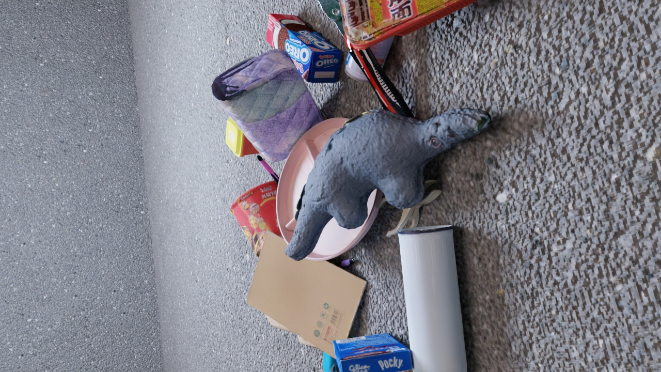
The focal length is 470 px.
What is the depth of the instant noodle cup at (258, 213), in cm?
91.4
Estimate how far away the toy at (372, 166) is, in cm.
61.8
